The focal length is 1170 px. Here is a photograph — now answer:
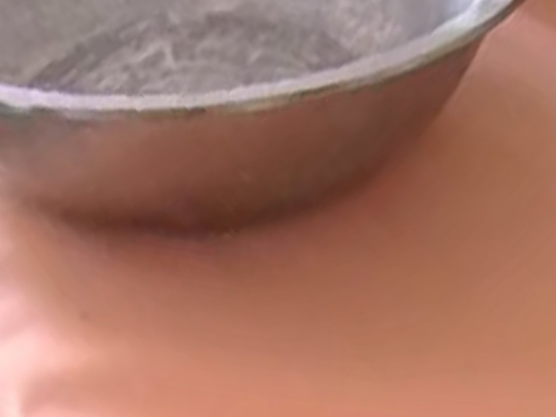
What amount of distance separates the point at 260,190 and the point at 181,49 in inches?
7.60

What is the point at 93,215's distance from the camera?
1.720 ft

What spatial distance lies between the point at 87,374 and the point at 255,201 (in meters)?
0.11

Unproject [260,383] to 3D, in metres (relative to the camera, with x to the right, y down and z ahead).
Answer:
(-0.006, 0.064, 0.434)

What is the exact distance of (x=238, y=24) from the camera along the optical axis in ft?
2.30

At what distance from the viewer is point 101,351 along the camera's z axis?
1.526 ft

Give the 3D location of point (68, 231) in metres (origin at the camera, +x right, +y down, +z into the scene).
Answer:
(-0.094, 0.010, 0.522)

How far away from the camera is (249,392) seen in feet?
1.42

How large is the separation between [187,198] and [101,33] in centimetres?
21.2

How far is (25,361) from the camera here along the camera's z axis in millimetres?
468

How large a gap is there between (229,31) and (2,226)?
0.22 meters

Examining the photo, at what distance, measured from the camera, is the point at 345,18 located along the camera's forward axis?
68.4 centimetres

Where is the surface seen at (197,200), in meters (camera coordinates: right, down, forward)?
(-0.035, -0.004, 0.513)

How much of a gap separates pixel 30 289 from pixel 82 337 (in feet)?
0.14

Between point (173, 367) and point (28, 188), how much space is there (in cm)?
13.5

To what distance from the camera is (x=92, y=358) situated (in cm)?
46.4

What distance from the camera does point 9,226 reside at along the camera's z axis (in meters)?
0.53

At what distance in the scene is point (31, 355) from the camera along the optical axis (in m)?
0.47
